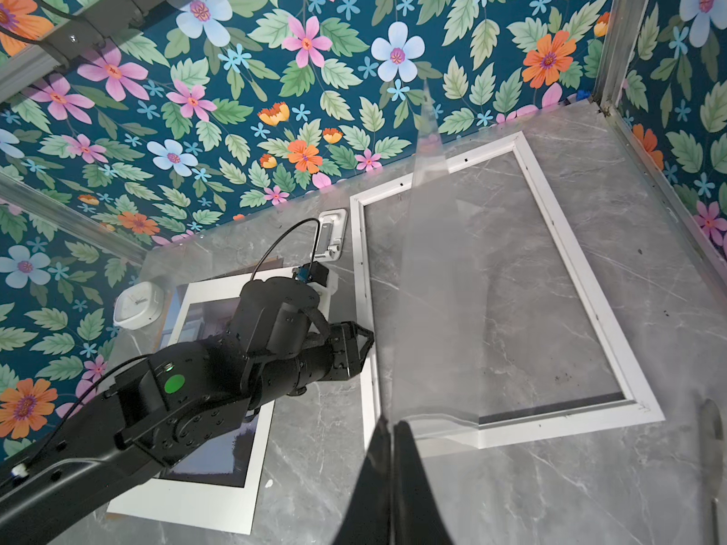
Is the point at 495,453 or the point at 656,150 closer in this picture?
the point at 495,453

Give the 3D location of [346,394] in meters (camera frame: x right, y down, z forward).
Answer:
(-0.022, 0.176, 0.478)

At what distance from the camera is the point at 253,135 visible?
62.7 centimetres

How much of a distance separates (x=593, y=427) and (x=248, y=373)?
37.6 centimetres

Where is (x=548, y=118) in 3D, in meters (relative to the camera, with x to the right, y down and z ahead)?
(0.347, -0.270, 0.529)

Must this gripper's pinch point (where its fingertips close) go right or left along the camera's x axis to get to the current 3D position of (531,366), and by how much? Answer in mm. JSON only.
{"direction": "right", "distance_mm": 213}

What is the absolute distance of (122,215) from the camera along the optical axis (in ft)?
2.691

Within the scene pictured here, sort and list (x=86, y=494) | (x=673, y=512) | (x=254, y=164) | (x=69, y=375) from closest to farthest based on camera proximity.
(x=86, y=494)
(x=673, y=512)
(x=254, y=164)
(x=69, y=375)

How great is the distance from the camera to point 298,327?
0.282m

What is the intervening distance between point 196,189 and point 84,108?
215 mm

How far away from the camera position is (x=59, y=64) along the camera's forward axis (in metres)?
0.488

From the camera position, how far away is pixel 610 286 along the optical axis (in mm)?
379

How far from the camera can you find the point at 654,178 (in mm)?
410

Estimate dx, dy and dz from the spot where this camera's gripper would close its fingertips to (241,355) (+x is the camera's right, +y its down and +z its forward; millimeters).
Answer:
(-111, 19, 180)

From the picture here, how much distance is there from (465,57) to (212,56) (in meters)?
0.419

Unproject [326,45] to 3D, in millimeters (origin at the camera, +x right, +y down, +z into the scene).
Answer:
(-58, -346, 491)

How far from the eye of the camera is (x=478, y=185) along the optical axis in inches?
20.95

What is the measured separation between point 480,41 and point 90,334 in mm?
1054

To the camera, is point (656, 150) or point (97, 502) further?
point (656, 150)

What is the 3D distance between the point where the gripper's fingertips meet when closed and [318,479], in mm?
420

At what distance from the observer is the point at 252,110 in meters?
0.584

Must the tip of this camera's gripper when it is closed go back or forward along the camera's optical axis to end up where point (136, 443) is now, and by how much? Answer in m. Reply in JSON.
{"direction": "forward", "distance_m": 0.137}

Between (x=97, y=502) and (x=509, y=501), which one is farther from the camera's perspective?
(x=509, y=501)

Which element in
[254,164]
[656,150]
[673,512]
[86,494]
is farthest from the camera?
[254,164]

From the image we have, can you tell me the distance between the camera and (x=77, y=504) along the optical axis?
0.225 m

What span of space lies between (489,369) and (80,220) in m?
0.994

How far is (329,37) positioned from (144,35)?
27.9 centimetres
